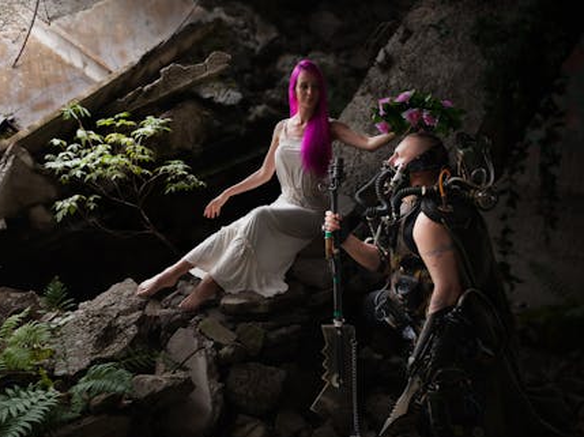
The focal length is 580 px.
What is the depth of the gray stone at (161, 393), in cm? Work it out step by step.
Edges: (129, 392), (193, 388)
True size ≈ 40.4 cm
Size in the image = √((193 − 129)² + (392 − 388)²) = 64 px
Distance from the camera = focal length × true size / size in the image = 580 × 40.4 / 64 = 366.1 cm
